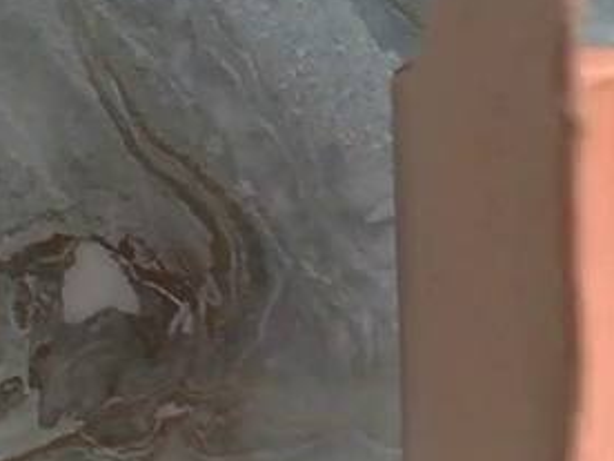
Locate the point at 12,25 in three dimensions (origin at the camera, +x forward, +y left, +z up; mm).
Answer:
(187, 63, 43)

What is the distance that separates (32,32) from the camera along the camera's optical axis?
190 mm

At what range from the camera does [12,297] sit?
179mm

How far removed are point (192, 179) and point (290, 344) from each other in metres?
0.056

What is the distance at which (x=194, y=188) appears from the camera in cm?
22.4

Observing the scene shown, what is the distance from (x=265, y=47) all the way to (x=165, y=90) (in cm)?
4.2

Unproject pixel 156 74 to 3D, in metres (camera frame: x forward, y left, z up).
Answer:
(0.218, 0.037, 0.038)

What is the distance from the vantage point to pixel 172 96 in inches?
8.70

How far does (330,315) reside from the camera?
0.263 m

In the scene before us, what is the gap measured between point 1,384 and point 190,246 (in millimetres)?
64

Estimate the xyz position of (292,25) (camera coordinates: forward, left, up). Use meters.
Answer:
(0.261, 0.005, 0.058)

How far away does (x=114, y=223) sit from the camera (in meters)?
0.203

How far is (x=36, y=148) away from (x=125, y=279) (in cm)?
3.7

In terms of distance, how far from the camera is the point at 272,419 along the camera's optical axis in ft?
0.781

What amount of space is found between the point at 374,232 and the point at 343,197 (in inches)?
0.74

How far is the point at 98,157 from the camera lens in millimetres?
201

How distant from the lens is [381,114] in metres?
0.292
